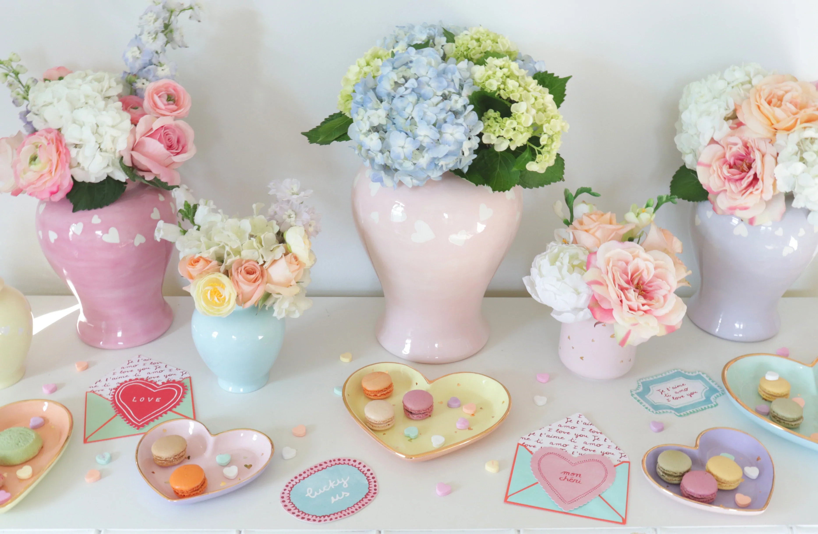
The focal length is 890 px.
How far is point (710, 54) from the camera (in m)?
1.358
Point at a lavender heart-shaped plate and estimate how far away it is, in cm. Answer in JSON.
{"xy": [716, 447], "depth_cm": 111.9}
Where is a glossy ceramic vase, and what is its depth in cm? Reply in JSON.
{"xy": [434, 261], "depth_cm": 119.3}
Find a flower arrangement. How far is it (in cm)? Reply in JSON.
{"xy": [450, 109], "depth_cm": 105.9}
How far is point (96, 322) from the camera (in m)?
1.307
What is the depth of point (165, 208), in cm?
127.0
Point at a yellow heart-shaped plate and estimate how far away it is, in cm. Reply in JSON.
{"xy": [442, 414], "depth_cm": 118.2}
